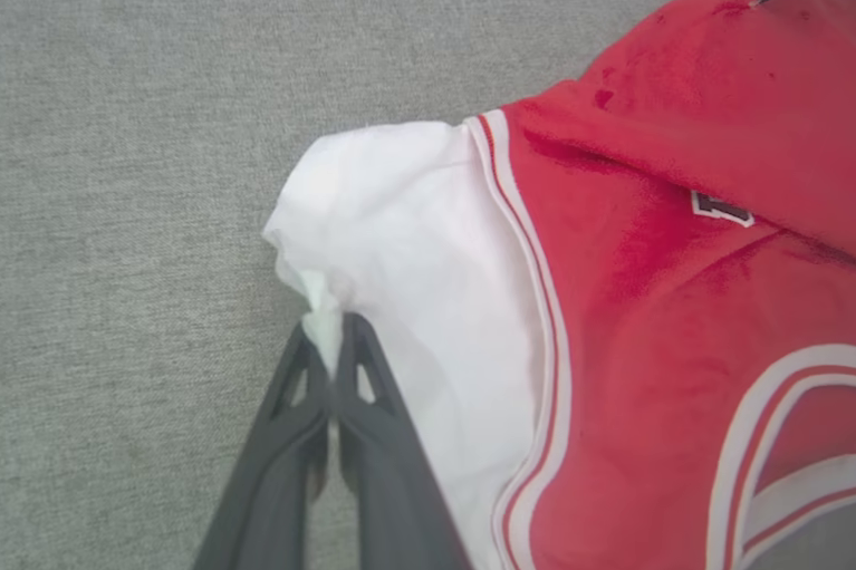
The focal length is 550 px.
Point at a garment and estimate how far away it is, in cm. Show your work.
Position in the image: (617, 254)
Opposite edges: (596, 61), (822, 511)
Apparent size = √((822 − 596)² + (511 − 61)²) = 504 px
True size ≈ 20.0 cm
Depth = focal length × true size / apparent size = 550 × 20.0 / 504 = 21.8 cm
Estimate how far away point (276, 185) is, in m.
0.19
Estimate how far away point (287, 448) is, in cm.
7.4
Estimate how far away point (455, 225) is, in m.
0.19
